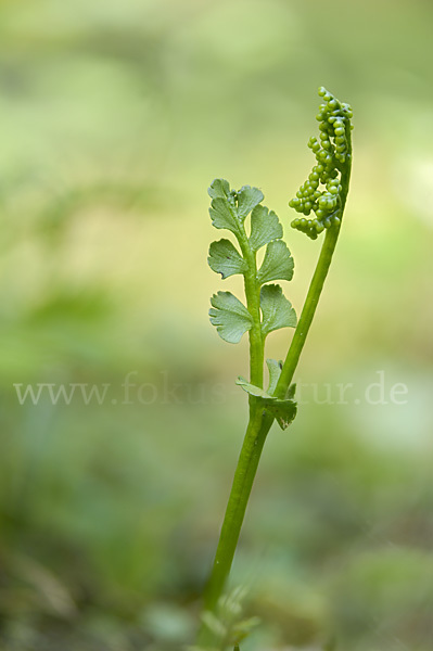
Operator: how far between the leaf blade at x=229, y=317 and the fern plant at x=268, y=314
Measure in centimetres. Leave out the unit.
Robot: 0.6
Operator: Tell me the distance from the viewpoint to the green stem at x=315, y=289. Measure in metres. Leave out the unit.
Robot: 0.136
